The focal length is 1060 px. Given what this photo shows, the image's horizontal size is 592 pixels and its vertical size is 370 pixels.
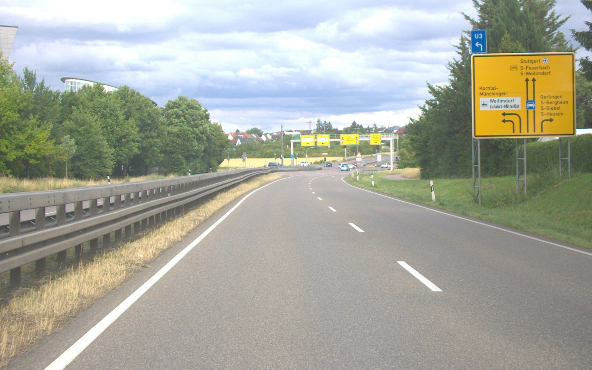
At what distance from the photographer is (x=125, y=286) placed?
1315cm

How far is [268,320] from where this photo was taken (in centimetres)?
1041

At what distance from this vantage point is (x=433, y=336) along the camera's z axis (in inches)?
374

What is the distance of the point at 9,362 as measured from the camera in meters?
8.06

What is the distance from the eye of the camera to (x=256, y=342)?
360 inches

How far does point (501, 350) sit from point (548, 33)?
66.6 metres

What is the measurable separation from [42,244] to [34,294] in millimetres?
685

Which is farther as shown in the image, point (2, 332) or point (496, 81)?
point (496, 81)

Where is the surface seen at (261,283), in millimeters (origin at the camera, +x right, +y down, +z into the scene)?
(-420, 1329, 13866)

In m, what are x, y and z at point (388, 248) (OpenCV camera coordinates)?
(1.76, 1.24, 19.61)

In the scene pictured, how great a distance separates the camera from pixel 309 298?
1219 centimetres

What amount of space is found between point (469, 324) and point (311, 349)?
83.1 inches

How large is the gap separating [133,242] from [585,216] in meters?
16.5

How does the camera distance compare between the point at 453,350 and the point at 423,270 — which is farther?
the point at 423,270

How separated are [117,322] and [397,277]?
5.26 m

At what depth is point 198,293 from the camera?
12.7m

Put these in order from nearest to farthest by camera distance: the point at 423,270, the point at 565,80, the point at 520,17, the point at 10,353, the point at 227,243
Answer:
the point at 10,353 < the point at 423,270 < the point at 227,243 < the point at 565,80 < the point at 520,17

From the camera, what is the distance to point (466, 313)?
11.1 meters

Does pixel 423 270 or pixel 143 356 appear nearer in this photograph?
pixel 143 356

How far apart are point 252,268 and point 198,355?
7.35m

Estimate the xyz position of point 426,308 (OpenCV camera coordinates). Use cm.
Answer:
(142, 136, 1138)

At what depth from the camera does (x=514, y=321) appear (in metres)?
10.5

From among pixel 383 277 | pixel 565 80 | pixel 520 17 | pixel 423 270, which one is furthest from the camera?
pixel 520 17
